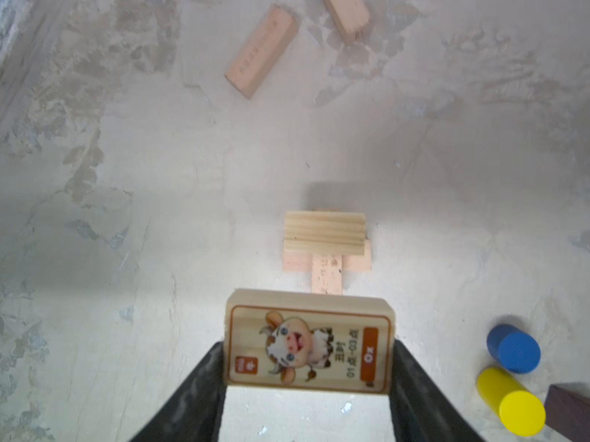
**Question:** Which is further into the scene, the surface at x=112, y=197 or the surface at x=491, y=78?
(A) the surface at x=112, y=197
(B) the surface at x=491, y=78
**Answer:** A

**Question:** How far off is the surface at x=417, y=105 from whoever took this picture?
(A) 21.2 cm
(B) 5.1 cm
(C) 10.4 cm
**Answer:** A

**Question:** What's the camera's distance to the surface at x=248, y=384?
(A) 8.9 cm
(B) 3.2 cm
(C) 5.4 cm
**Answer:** A

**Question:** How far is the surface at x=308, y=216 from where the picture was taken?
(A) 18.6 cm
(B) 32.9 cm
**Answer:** A

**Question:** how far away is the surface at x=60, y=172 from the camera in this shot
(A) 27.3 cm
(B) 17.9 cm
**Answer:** A

